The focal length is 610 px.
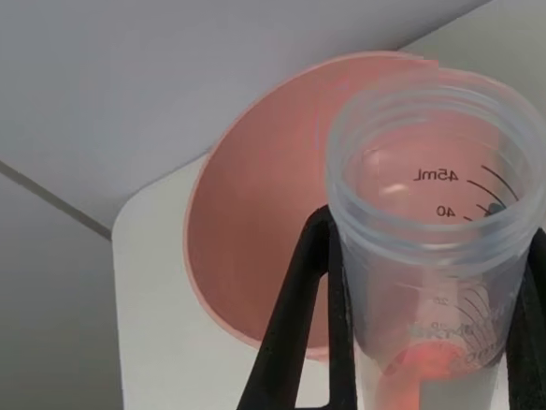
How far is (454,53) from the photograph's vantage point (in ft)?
1.194

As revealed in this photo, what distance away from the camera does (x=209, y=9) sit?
13.61 inches

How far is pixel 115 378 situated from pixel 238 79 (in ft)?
1.213

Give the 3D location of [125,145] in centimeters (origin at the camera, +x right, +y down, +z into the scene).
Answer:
(-9.1, -3.7, 40.6)

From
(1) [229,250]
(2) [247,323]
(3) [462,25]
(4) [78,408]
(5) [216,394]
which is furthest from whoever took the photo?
(4) [78,408]

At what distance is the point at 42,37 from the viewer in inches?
13.35

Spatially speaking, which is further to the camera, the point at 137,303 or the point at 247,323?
the point at 137,303

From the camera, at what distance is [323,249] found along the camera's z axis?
0.118 meters

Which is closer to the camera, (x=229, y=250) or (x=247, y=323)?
(x=247, y=323)

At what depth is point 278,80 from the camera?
15.44 inches

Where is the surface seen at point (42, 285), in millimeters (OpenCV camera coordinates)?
(-170, 62, 483)

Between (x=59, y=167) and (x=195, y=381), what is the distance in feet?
0.533

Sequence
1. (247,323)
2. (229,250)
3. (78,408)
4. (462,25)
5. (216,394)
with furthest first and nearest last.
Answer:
1. (78,408)
2. (462,25)
3. (216,394)
4. (229,250)
5. (247,323)

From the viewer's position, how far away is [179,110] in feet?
1.296

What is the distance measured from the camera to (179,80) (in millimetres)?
378

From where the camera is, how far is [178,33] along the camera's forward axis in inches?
13.90

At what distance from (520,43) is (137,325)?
0.942 ft

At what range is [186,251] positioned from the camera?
0.285m

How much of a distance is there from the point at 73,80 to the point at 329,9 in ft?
0.491

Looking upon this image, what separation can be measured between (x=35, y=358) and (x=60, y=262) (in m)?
0.133

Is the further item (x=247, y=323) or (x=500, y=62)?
(x=500, y=62)

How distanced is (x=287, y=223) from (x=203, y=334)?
0.088 m

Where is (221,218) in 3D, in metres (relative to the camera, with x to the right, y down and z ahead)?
(-0.024, 0.007, 0.309)
